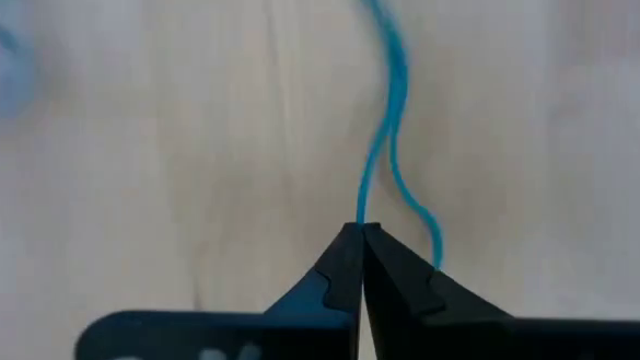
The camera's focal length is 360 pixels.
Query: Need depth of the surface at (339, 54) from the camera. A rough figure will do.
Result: 12 centimeters
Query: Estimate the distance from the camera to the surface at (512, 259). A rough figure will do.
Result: 12 centimeters
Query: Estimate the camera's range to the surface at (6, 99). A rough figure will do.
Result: 13 centimeters
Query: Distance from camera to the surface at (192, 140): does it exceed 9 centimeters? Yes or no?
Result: yes
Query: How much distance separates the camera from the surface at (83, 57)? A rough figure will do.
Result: 13 centimeters
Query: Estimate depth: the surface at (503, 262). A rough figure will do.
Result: 12 centimeters
